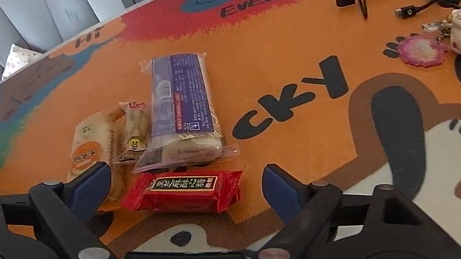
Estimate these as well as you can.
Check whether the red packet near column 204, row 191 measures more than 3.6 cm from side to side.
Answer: nope
